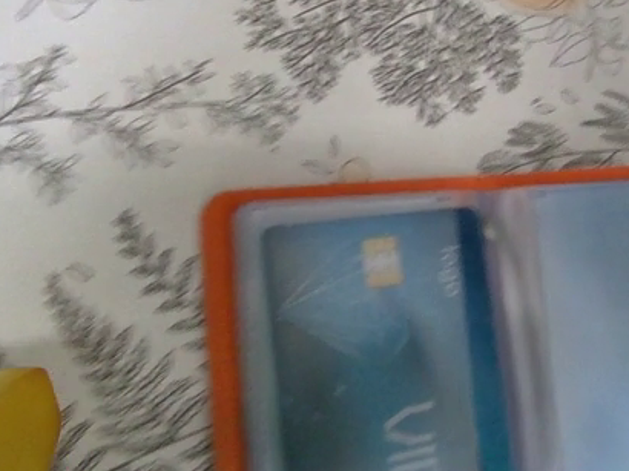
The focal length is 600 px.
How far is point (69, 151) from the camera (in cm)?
13.3
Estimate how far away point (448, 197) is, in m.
0.149
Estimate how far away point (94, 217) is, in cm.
13.2
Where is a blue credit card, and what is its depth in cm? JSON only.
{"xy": [391, 398], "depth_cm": 13.5}
